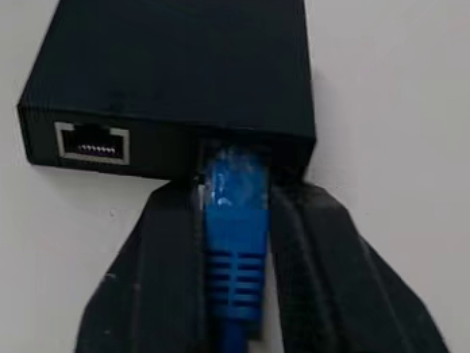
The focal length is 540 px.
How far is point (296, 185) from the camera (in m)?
0.089
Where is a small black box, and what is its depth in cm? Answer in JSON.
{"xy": [155, 71], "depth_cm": 10.6}
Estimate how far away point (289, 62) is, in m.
0.110
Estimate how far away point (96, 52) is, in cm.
10.8
